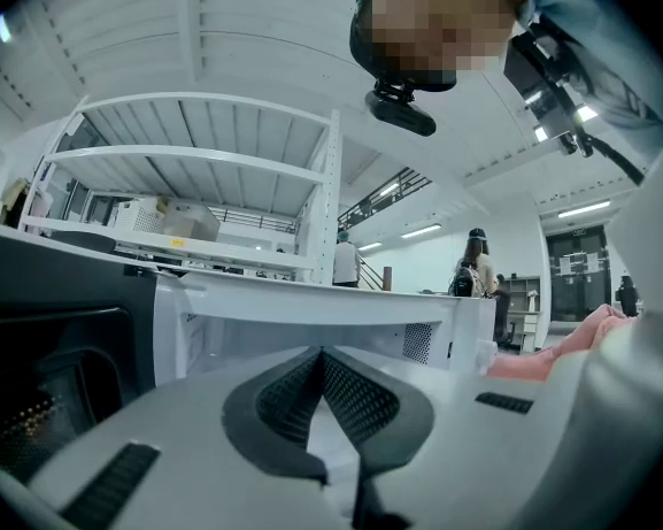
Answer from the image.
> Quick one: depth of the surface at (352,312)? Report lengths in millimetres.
147 millimetres.
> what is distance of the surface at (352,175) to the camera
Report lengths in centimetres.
429.3 centimetres.
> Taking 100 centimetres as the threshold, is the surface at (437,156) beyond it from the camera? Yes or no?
Yes.
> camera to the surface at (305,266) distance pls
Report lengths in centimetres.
70.6 centimetres.
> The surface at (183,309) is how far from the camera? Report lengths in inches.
3.7 inches.
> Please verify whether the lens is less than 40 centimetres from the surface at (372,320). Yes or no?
Yes.
